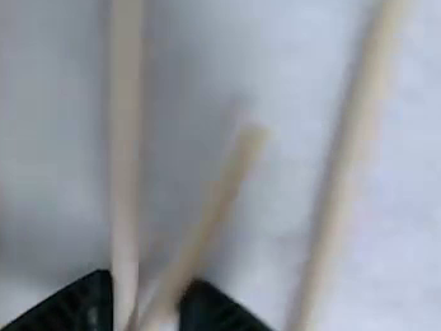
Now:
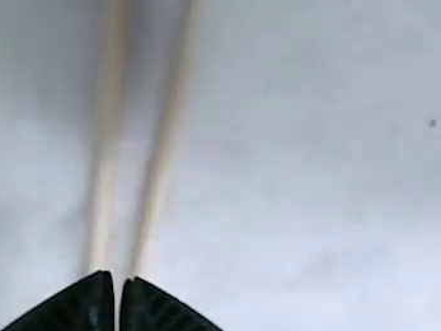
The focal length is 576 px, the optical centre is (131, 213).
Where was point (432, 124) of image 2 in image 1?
out of view
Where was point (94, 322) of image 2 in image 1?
on the gripper
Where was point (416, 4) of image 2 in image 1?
out of view
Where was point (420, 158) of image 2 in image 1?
out of view
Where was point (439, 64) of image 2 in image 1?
out of view
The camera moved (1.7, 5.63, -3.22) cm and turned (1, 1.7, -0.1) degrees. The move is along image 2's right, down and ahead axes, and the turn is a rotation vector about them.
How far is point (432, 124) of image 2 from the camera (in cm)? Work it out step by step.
Match in image 1: out of view, so can't triangulate
Depth by eye ≈ 15.9 cm
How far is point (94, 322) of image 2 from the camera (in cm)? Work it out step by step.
Match in image 1: it moves with the camera, so can't triangulate
Depth by eye ≈ 12.4 cm
